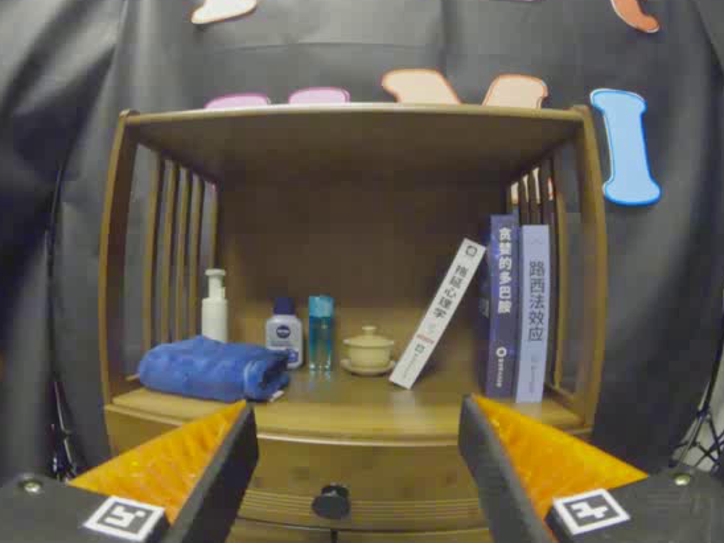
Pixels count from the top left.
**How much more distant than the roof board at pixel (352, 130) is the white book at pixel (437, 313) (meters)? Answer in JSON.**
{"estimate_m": 0.092}

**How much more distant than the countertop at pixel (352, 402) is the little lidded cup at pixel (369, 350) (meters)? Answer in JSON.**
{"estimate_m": 0.126}

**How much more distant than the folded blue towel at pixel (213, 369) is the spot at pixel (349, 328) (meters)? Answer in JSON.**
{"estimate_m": 0.282}

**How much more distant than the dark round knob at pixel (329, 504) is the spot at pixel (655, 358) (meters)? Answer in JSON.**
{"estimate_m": 0.422}

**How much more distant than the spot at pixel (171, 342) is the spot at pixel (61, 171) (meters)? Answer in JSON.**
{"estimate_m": 0.155}

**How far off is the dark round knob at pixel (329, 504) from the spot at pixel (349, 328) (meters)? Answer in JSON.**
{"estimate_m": 0.416}

